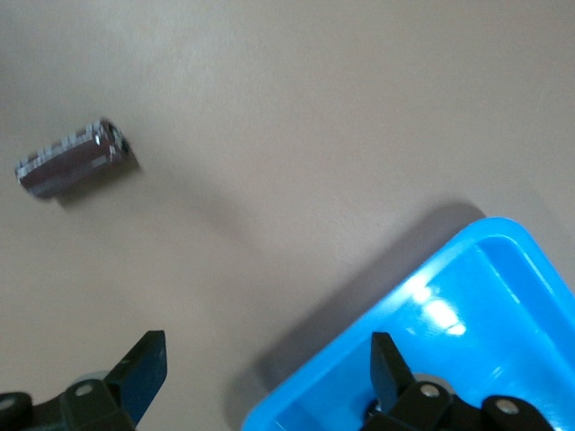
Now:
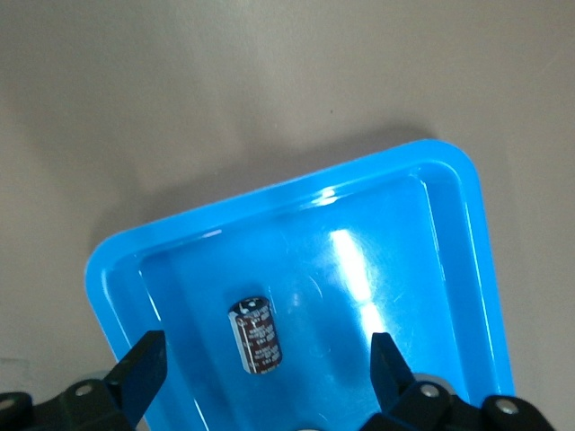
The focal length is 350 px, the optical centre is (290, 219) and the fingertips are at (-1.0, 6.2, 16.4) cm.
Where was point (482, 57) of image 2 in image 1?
[482, 124]
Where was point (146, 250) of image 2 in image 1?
[280, 410]
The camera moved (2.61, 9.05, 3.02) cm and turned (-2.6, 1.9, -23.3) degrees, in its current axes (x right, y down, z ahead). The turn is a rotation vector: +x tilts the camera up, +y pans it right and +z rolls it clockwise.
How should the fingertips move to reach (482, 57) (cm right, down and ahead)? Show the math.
In image 1: (482, 124)
Lens distortion: small
With the camera's turn undone = (482, 124) rotated by (2.6, -1.9, 23.3) degrees = (494, 190)
Shift in y = 190 − 57 = 133 px
Pixels from centre = 190 − 219 = -29 px
Depth = (focal length × move down − pixels from centre × move ahead) / shift = (350 × 9.05 − (-29) × 3.02) / 133 = (3167.5 − (-87.58)) / 133 = 3255.08 / 133 = 24.5 cm
Right of the camera ≈ 13.6 cm
Down from the camera ≈ -11.5 cm
From the fingertips = (right, down, depth) − fingertips = (13.6, -11.5, 24.5) − (-1.0, 6.2, 16.4) = (14.6, -17.7, 8.1) cm
Between the fingers? no
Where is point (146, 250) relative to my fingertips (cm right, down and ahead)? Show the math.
In image 1: (280, 410)
Lens distortion: small
With the camera's turn undone = (280, 410) rotated by (2.6, -1.9, 23.3) degrees = (199, 370)
Shift in y = 370 − 250 = 120 px
Pixels from centre = 370 − 219 = 151 px
Depth = (focal length × move down − pixels from centre × move ahead) / shift = (350 × 9.05 − 151 × 3.02) / 120 = (3167.5 − 456.02) / 120 = 2711.48 / 120 = 22.6 cm
Right of the camera = (x − centre x) × depth / focal length = (146 − 290) × 22.6 / 350 = -9.3 cm
Down from the camera = (y − centre y) × depth / focal length = (250 − 219) × 22.6 / 350 = 2.0 cm
From the fingertips = (right, down, depth) − fingertips = (-9.3, 2.0, 22.6) − (-1.0, 6.2, 16.4) = (-8.3, -4.2, 6.2) cm
Between the fingers? no
